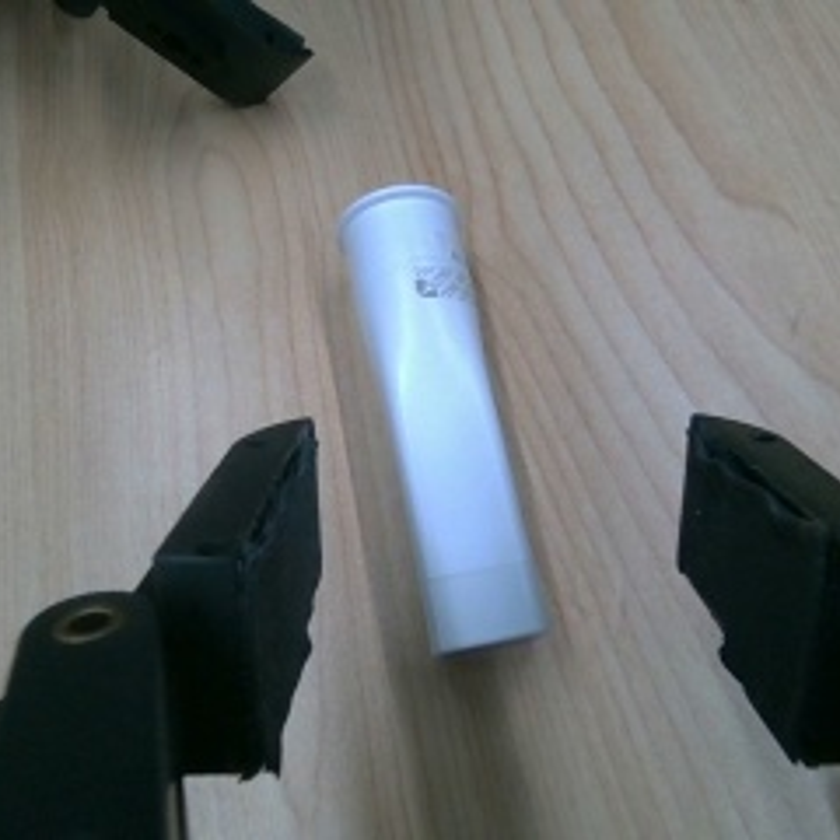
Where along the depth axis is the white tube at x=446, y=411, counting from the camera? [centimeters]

around 13.6 cm

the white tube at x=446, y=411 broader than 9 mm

yep

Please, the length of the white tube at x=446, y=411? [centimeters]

around 8.8 cm

